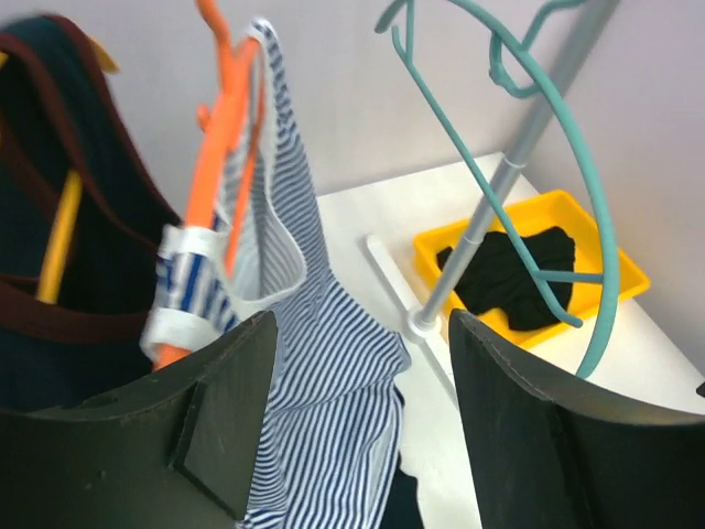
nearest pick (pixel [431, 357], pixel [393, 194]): pixel [431, 357]
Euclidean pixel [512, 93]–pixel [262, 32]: 17 centimeters
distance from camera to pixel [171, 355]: 16 centimeters
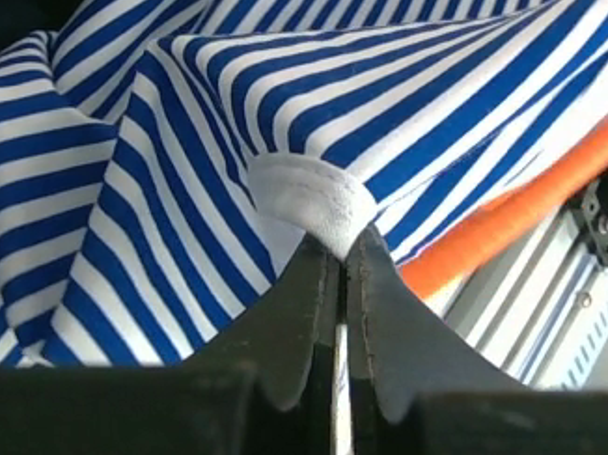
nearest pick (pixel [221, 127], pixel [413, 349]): pixel [413, 349]
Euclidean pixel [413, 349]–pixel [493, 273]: 37 centimeters
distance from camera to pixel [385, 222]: 15 centimeters
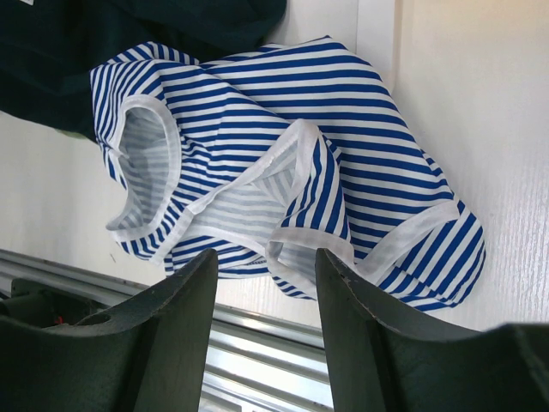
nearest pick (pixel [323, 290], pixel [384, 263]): pixel [323, 290]
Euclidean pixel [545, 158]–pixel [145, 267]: 40 centimeters
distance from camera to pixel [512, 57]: 24 centimeters
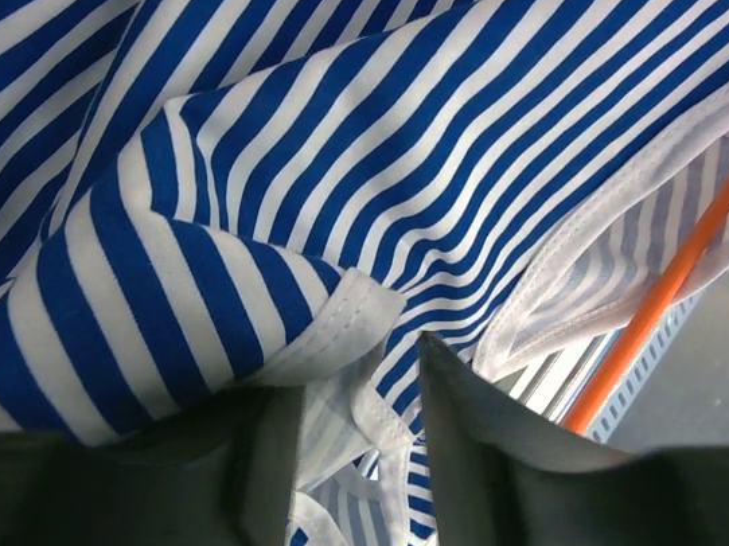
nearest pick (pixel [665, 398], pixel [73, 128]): pixel [73, 128]
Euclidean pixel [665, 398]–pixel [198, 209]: 44 centimeters
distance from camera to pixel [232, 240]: 10 centimeters
